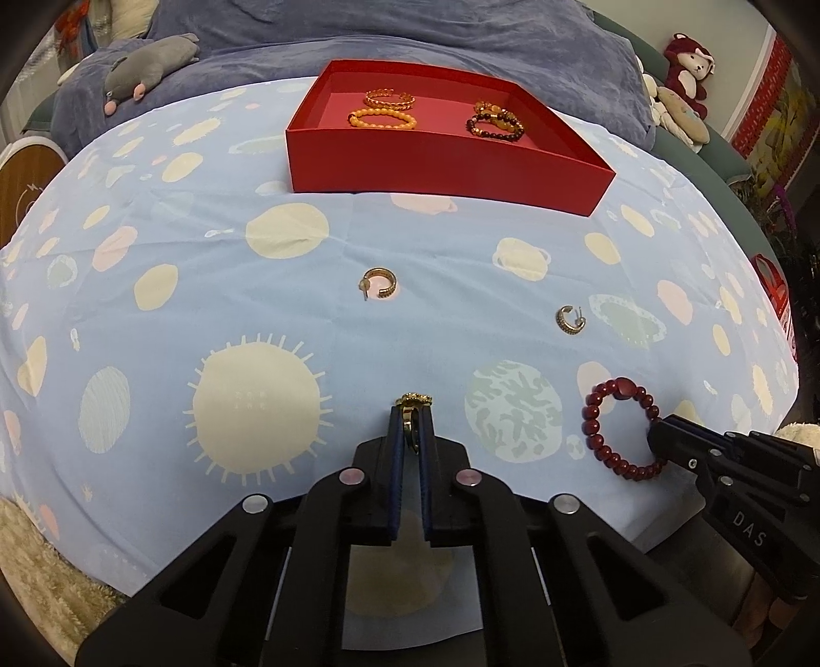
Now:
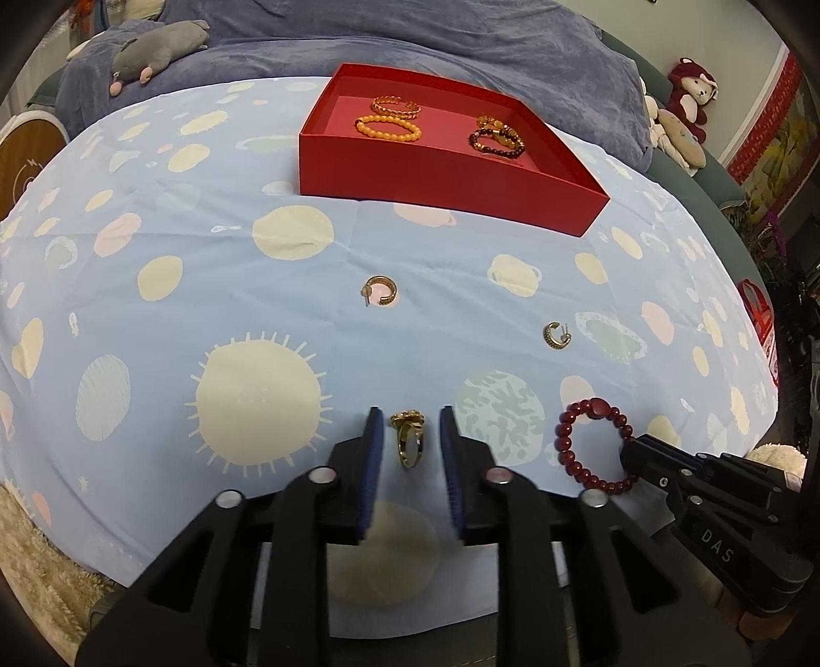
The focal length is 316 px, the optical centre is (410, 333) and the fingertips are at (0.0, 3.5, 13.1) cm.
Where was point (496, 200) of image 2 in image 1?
[498, 183]
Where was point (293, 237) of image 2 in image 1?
[287, 235]
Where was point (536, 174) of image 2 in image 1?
[539, 153]
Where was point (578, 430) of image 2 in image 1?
[605, 412]
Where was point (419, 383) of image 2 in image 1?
[425, 377]
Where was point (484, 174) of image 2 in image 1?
[484, 157]
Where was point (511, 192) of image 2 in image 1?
[513, 173]
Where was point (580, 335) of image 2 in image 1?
[595, 318]
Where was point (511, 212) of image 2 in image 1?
[514, 195]
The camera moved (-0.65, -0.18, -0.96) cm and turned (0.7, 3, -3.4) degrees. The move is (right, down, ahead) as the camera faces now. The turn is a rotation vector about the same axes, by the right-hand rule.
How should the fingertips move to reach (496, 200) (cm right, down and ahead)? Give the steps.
Same point in image 1: (498, 183)
Lens distortion: too large to triangulate
Depth ≈ 21.1 cm
Right of the camera ≈ 6.3 cm
Down from the camera ≈ -9.7 cm
From the fingertips = (right, down, depth) − fingertips = (6.3, -9.7, 21.1) − (0.0, 3.5, 13.1) = (6.3, -13.2, 8.0) cm
Between the fingers? no
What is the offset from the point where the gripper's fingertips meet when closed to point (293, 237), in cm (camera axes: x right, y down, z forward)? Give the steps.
Same point in image 1: (287, 235)
Lens distortion: small
With the camera's turn undone = (287, 235) rotated by (-0.7, -3, 3.4) degrees = (274, 229)
Parallax in x = 274 − 293 = -19 px
Pixels from centre = 274 − 410 = -136 px
Depth = (focal length × move right − pixels from centre × move ahead) / parallax = (316 × (-0.65) − (-136) × (-0.96)) / (-19) = (-205.4 − 130.56) / (-19) = -335.96 / (-19) = 17.7 cm
Right of the camera ≈ -7.1 cm
Down from the camera ≈ -5.8 cm
From the fingertips = (right, down, depth) − fingertips = (-7.1, -5.8, 17.7) − (0.0, 3.5, 13.1) = (-7.1, -9.3, 4.6) cm
Between the fingers? no
